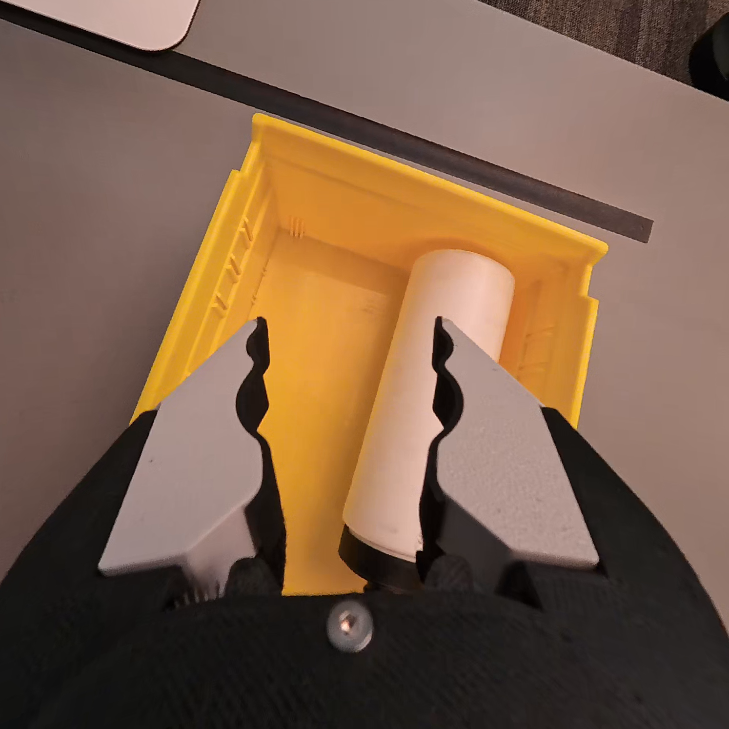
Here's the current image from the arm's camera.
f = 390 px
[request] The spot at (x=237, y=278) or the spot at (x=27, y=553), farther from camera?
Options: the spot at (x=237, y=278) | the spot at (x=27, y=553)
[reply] the spot at (x=237, y=278)
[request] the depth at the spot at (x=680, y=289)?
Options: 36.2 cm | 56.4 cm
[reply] 36.2 cm
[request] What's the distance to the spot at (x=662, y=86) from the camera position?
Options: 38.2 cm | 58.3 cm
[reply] 38.2 cm
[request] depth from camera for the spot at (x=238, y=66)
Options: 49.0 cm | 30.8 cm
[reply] 30.8 cm
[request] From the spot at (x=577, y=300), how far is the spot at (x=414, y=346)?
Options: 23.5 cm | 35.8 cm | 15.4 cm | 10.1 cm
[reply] 10.1 cm
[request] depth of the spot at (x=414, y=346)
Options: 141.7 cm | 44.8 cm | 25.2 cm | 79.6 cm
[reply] 25.2 cm
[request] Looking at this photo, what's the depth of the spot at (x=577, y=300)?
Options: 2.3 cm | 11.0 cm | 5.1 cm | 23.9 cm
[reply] 23.9 cm
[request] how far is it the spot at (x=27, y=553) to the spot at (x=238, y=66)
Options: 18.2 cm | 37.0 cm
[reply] 37.0 cm
